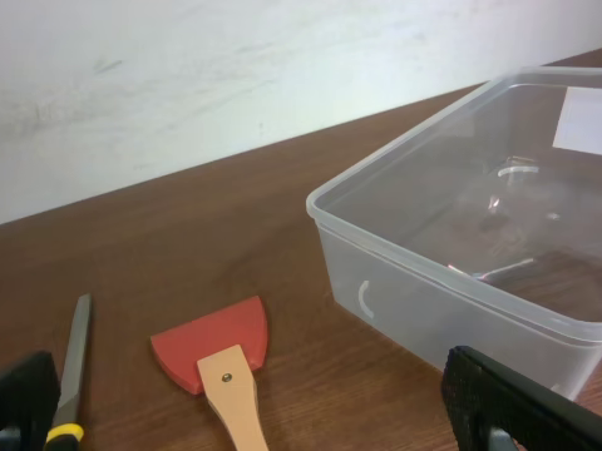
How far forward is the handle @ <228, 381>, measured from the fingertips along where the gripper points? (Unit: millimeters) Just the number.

135

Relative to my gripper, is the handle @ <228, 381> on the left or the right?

left

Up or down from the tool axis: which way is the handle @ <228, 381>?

down

